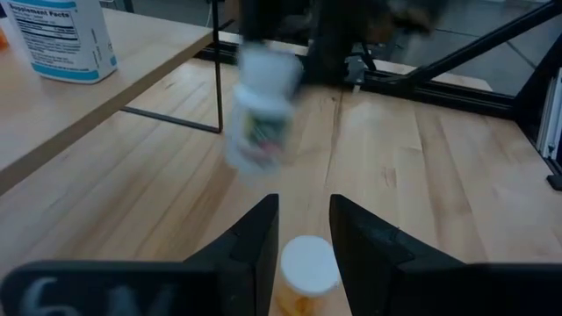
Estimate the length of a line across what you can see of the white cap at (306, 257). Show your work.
Physical size ≈ 4.4 cm
Edge pixels: (301, 236), (316, 296)
Size in the image = √((316 - 301)² + (296 - 236)²) = 62 px
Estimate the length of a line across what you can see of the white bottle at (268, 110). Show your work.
Physical size ≈ 4.5 cm
Edge pixels: (234, 106), (292, 114)
Size in the image = √((292 - 234)² + (114 - 106)²) = 59 px
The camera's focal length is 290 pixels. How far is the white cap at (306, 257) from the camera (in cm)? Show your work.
Depth = focal length × physical size / size in the image = 290 × 4.4 / 62 = 20.6 cm
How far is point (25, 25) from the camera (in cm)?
18.4
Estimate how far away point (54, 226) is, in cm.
27.9
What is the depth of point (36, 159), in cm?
15.6
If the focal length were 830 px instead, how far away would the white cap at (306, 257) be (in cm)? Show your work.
Depth = focal length × physical size / size in the image = 830 × 4.4 / 62 = 58.9 cm
